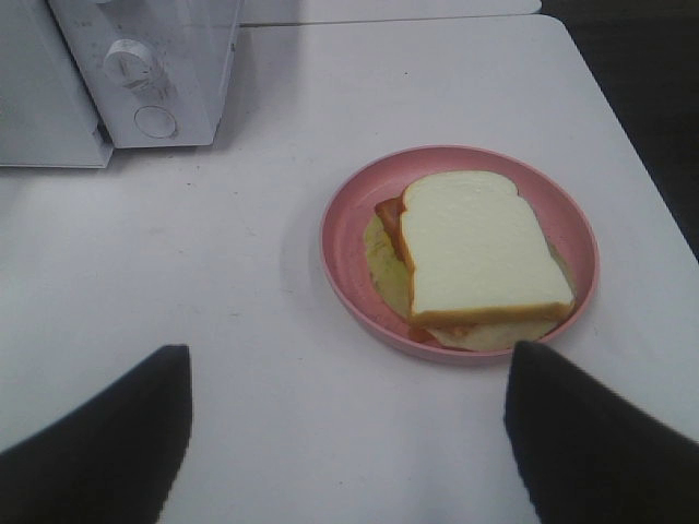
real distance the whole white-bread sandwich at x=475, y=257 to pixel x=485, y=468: 13.7 cm
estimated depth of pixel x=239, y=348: 39.9 cm
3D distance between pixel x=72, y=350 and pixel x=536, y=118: 47.5 cm
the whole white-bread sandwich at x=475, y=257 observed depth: 38.5 cm
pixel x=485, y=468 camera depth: 34.2 cm
